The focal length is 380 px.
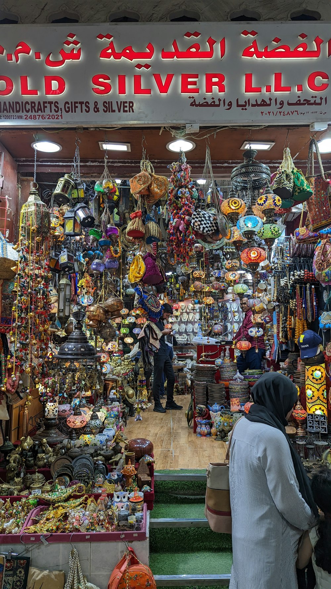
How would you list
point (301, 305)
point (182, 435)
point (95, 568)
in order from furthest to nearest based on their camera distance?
point (182, 435) > point (301, 305) > point (95, 568)

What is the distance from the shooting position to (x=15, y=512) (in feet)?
8.14

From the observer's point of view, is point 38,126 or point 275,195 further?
point 275,195

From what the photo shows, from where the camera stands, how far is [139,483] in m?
2.96

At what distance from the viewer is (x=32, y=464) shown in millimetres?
3086

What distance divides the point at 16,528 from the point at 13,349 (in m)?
1.14

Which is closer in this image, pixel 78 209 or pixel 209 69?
pixel 209 69

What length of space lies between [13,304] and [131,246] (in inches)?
47.7

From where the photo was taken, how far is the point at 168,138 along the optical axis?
2871 millimetres

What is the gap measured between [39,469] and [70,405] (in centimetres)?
91

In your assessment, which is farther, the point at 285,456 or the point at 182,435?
the point at 182,435

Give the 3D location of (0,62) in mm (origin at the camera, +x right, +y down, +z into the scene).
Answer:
(-771, -1080, 1783)

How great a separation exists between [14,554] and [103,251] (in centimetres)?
236

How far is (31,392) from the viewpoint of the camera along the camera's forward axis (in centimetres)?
407

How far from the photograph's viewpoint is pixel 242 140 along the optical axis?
292cm

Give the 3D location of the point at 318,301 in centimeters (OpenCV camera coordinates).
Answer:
(159, 7, 395)

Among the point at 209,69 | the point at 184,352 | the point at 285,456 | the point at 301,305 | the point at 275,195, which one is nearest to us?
the point at 285,456

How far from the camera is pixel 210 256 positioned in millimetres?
5688

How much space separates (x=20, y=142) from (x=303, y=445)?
341 cm

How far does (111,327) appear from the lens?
359 cm

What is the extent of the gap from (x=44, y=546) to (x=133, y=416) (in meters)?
4.02

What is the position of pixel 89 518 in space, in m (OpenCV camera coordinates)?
(-0.48, 1.41, 2.41)

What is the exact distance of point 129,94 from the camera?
1.77 meters
